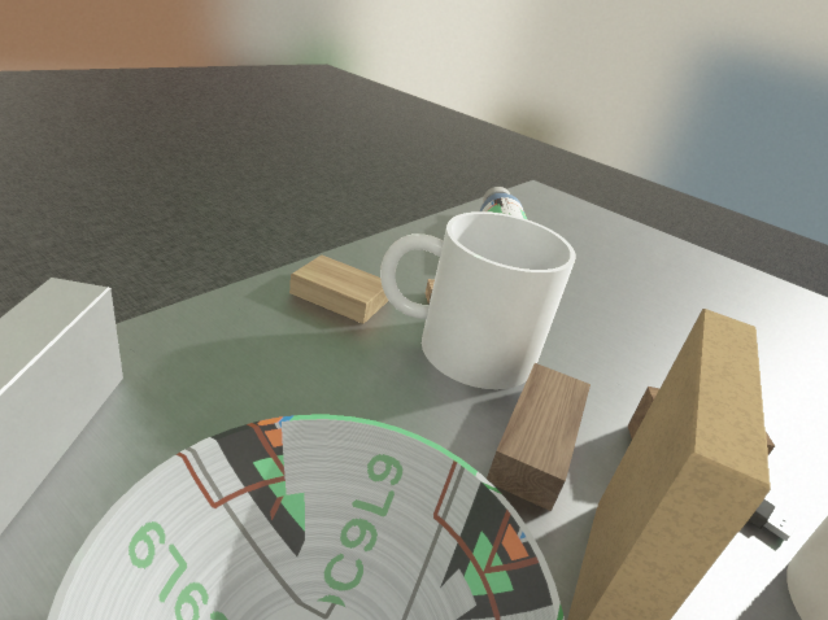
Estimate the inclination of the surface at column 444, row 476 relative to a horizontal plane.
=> 60 deg
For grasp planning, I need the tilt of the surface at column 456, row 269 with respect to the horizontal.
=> 90 deg
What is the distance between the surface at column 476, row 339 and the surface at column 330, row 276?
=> 128 millimetres
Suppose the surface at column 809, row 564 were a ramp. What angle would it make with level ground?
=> 89 deg
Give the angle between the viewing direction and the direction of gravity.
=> 58 deg
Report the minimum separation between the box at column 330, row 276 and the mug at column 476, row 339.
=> 15 millimetres
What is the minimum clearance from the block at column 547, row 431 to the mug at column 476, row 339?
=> 5 millimetres
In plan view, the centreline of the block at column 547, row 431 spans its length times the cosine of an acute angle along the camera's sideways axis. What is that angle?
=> 66 deg
